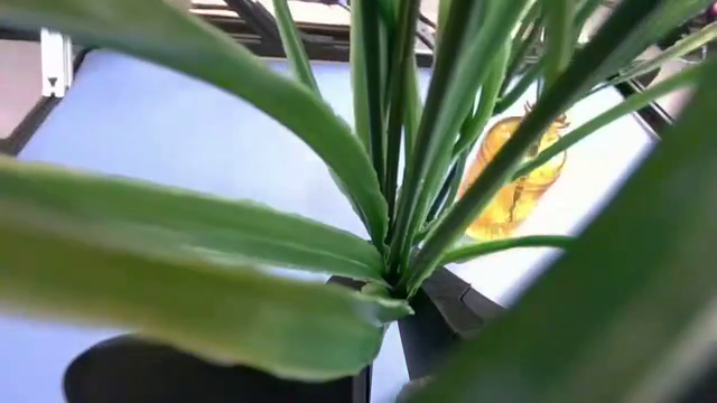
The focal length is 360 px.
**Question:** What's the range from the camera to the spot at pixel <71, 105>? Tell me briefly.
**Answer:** Roughly 38.4 cm from the viewpoint.

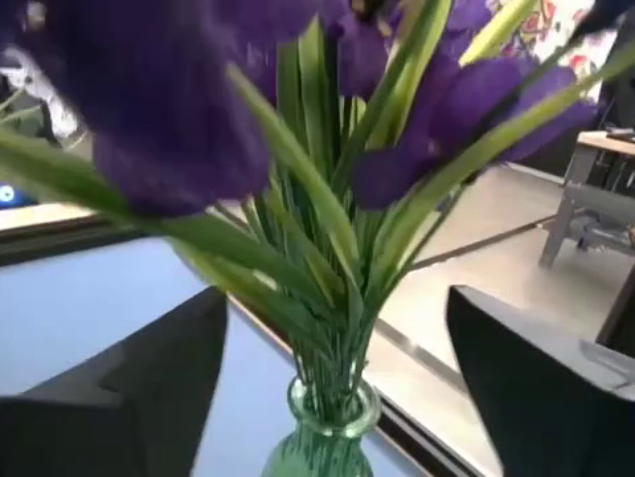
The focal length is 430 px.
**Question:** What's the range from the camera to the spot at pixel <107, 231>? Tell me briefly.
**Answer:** Roughly 61.3 cm from the viewpoint.

